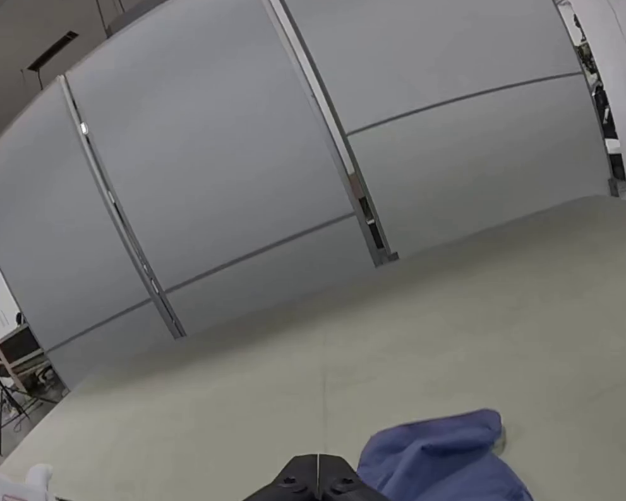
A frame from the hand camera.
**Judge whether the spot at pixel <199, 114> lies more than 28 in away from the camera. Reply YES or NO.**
YES

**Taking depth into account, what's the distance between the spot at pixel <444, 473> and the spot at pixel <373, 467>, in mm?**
Around 83 mm, point to point.

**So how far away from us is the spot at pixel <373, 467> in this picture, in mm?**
346 mm, roughly.

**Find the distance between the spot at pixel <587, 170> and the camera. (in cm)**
133.2 cm, roughly.

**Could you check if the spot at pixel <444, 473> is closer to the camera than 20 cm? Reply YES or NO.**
NO

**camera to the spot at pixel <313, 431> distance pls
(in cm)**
The camera is 46.2 cm from the spot at pixel <313, 431>.

